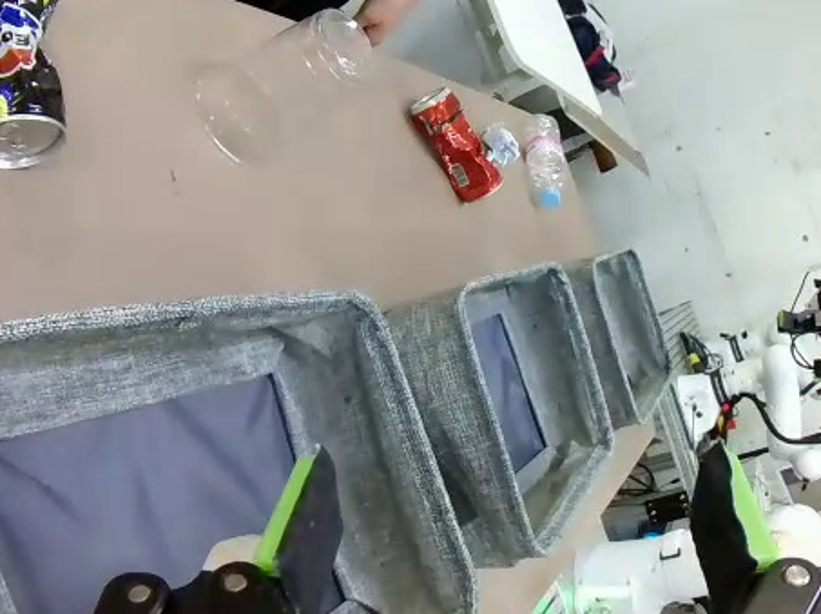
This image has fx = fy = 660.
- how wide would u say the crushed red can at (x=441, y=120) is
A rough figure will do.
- 5 cm
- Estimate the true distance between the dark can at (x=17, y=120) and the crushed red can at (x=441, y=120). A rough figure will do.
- 48 cm
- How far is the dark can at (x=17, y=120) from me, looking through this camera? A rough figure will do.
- 25 cm
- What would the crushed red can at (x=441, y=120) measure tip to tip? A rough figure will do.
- 13 cm
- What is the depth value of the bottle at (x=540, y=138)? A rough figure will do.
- 97 cm
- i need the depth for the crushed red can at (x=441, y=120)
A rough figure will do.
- 68 cm
